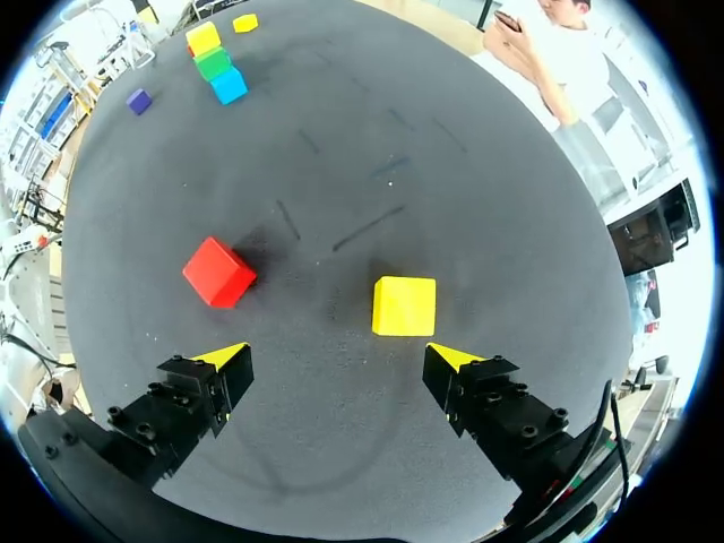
How do the bench at x=341, y=148 and the red cube at x=217, y=273 compare, which is closer to the camera?

Pretty sure it's the red cube.

Estimate the distance between the camera and the yellow cube at x=404, y=307. A rough figure will do.

The camera is 5 in from the yellow cube at x=404, y=307.

Determine whether the spot at x=210, y=229 or the spot at x=181, y=92 is closer to the camera.

the spot at x=210, y=229

